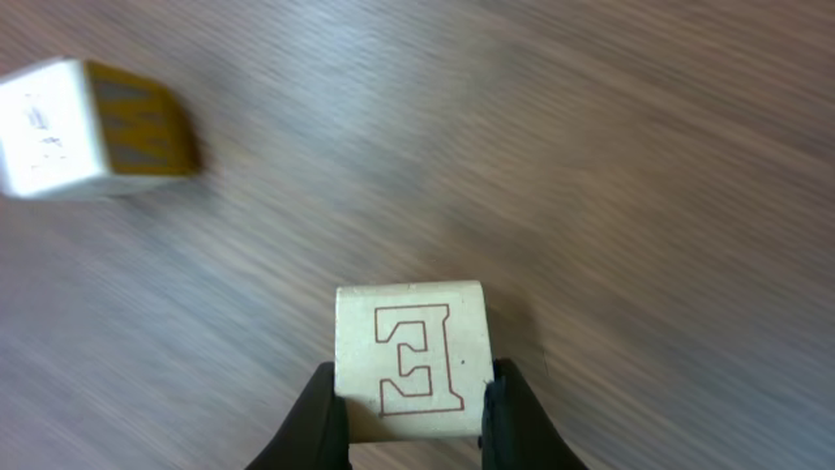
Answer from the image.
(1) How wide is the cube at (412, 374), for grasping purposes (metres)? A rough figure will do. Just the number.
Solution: 0.03
